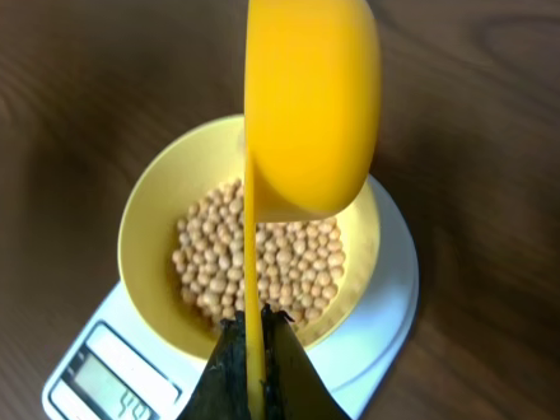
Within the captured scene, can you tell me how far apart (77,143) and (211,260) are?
189mm

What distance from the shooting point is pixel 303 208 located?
0.106 meters

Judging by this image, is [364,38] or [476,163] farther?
[476,163]

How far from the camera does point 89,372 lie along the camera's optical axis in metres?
0.232

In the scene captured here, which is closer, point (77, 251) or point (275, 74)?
point (275, 74)

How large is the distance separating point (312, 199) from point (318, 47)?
0.117 feet

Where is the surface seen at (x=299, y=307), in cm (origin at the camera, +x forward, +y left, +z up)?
(20.7, -0.9, -4.8)

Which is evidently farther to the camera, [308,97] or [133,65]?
[133,65]

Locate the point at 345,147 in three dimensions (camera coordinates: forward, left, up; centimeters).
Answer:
(9.9, -1.5, 1.5)

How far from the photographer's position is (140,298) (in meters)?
0.181

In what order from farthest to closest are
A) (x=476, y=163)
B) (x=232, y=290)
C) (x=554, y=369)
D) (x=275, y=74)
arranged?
(x=476, y=163) → (x=554, y=369) → (x=232, y=290) → (x=275, y=74)

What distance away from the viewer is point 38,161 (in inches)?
12.59

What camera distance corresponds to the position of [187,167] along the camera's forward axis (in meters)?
0.218

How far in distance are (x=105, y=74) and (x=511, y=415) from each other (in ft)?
1.225

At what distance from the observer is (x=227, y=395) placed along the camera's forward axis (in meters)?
0.062

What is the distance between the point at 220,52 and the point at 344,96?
27.5 centimetres

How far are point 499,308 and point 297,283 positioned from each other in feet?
0.389

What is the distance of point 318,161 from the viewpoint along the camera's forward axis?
0.098m

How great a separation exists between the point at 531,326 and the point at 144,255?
210mm

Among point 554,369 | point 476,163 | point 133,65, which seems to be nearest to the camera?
point 554,369

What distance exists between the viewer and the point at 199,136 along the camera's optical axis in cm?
21.0

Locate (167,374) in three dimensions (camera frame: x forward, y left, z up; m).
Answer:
(0.224, 0.062, -0.091)

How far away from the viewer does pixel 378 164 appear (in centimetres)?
28.4
